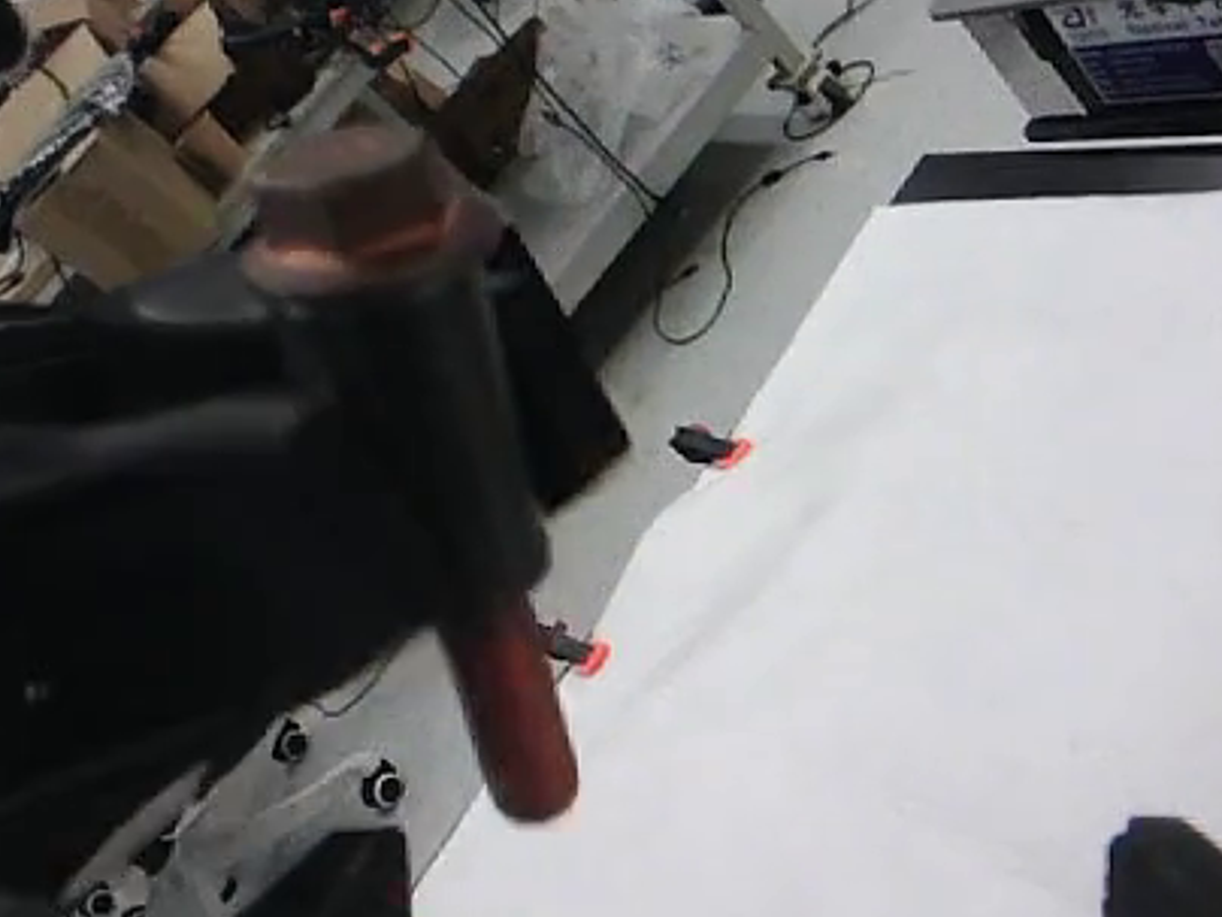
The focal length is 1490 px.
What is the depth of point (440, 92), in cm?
241.0
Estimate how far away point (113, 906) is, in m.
2.271
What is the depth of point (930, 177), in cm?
77.8
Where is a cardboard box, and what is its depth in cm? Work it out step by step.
Location: (125, 210)
Edges: (78, 270), (176, 162)
Span in pixels = √((176 − 78)² + (270 − 162)²) = 146 px
Physical span ≈ 18.3 cm
Depth = focal length × physical span ÷ span in pixels = 1490 × 18.3 ÷ 146 = 186.8 cm
